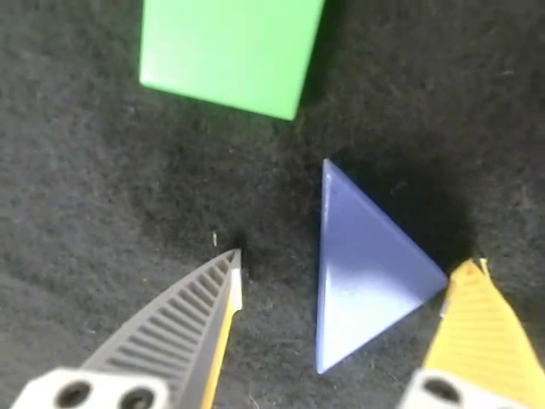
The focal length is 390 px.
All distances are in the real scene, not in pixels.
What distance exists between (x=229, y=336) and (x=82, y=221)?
59 millimetres

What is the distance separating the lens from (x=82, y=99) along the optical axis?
100 mm

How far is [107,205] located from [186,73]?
1.93 inches

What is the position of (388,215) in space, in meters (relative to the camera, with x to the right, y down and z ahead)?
(0.034, 0.004, 0.104)

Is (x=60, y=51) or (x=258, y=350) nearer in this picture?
(x=60, y=51)

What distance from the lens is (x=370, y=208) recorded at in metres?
0.10

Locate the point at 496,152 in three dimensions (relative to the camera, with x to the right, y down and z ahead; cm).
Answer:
(5.7, -1.2, 9.5)

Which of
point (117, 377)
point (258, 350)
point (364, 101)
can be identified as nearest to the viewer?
point (117, 377)

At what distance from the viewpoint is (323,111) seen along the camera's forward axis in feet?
0.31

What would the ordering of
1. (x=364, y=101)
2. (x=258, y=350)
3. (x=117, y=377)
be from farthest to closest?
(x=258, y=350), (x=364, y=101), (x=117, y=377)

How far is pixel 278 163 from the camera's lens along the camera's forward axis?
101mm

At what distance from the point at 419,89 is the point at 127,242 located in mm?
90

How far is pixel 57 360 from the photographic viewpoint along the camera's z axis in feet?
0.46

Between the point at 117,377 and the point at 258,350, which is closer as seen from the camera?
the point at 117,377

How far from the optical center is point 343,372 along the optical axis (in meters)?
0.13

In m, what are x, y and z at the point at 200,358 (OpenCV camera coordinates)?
(-0.014, 0.035, 0.085)

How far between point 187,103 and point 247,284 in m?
0.06

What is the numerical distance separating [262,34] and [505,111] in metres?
0.06

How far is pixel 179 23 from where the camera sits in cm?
8.0

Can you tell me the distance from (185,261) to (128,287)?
2.2 centimetres

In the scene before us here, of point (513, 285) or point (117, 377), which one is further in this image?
point (513, 285)

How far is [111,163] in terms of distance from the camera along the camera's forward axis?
0.348 feet

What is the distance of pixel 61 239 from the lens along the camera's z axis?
0.388ft
